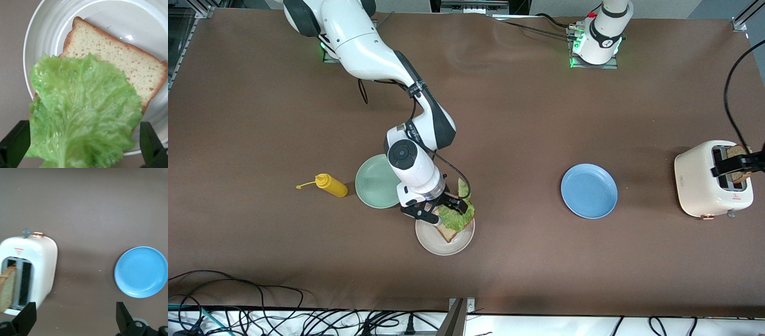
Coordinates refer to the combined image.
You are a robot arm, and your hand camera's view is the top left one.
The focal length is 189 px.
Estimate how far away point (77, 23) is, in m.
0.207
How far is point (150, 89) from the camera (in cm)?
18.5
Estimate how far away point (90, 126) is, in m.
0.167
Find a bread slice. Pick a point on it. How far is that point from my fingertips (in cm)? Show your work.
Where the fingertips would meet: pixel (86, 126), depth ~ 16.4 cm
Bread slice: pixel (129, 61), depth ~ 19.0 cm
Ahead = object depth - fingertip depth = 19.0 - 16.4 = 2.6 cm
Right of the fingertips ~ 4.2 cm
Down from the fingertips ~ -5.5 cm
Straight-line distance = sqrt(ahead**2 + right**2 + down**2) = sqrt(2.6**2 + 4.2**2 + (-5.5)**2) = 7.4 cm
